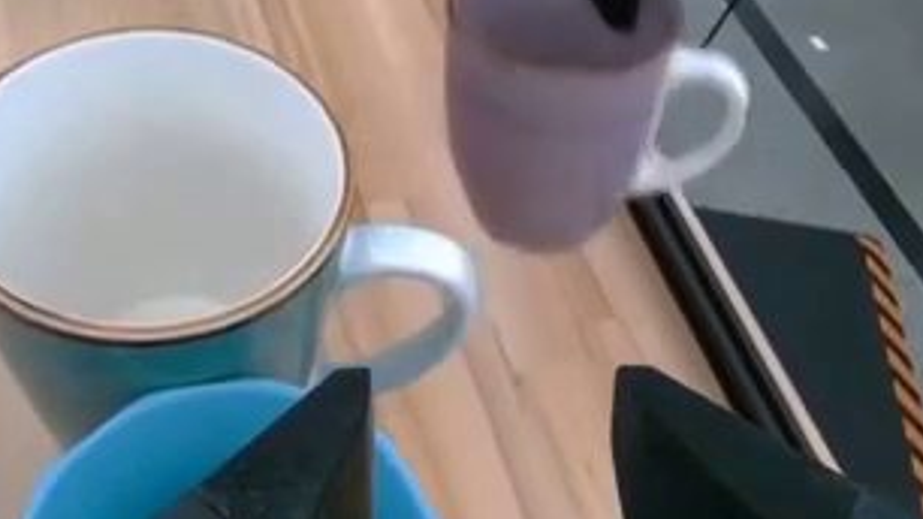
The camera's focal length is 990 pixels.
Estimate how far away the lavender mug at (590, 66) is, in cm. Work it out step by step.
Physical span ~ 10.2 cm
Edges: (451, 147), (680, 14)
Span in the image = sqrt((680 - 451)**2 + (147 - 14)**2) = 265 px
Depth = focal length * physical span / span in the image = 990 * 10.2 / 265 = 38.1 cm
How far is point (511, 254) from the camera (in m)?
0.565
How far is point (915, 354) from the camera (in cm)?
157.7
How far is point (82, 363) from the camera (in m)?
0.213
